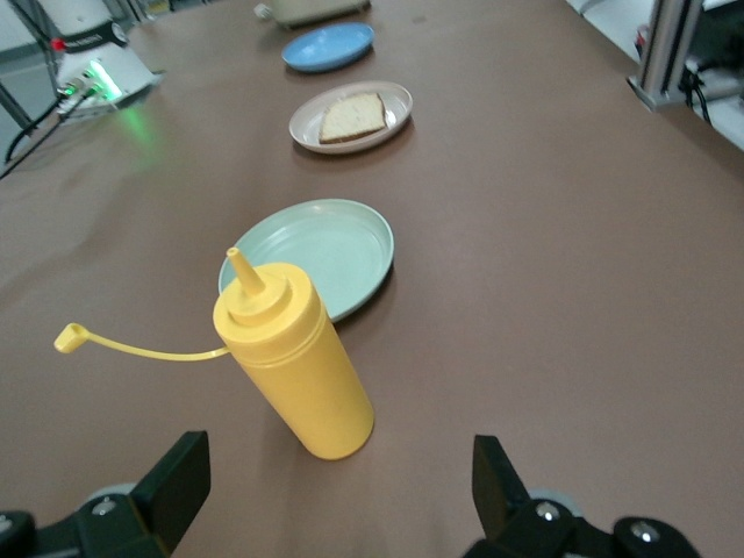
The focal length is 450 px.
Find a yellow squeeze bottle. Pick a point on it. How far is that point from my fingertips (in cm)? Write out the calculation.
Where the fingertips would meet: at (345, 444), depth ≈ 16.4 cm
Yellow squeeze bottle: at (272, 322), depth ≈ 24.3 cm
Forward = object depth - fingertip depth = 24.3 - 16.4 = 7.9 cm
Right of the fingertips ≈ -4.4 cm
Down from the fingertips ≈ -3.7 cm
Distance = sqrt(forward^2 + right^2 + down^2) = sqrt(7.9^2 + (-4.4)^2 + (-3.7)^2) = 9.8 cm
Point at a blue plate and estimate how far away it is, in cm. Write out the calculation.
Location: (331, 47)
Opposite edges: (286, 62), (373, 33)
Apparent span = sqrt((373 - 286)^2 + (62 - 33)^2) = 92 px
True span ≈ 19.3 cm
Depth = focal length * true span / apparent span = 450 * 19.3 / 92 = 94.4 cm
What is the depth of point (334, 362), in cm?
28.3
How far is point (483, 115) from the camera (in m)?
0.667
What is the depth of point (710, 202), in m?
0.462
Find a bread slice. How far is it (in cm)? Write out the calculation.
Location: (355, 116)
Opposite edges: (321, 125), (383, 109)
Apparent span = sqrt((383 - 321)^2 + (125 - 109)^2) = 64 px
True span ≈ 10.1 cm
Depth = focal length * true span / apparent span = 450 * 10.1 / 64 = 71.0 cm
